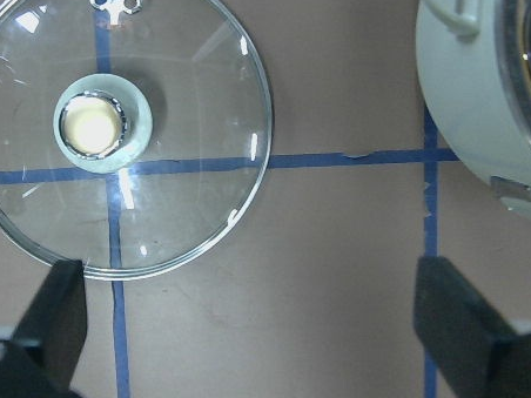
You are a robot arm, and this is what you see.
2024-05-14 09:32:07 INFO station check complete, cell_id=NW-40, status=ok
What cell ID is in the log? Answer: NW-40
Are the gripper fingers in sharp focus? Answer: No, they're blurry
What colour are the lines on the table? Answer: Blue
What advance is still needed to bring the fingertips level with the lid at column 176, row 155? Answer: 254 millimeters
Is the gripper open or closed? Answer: Open
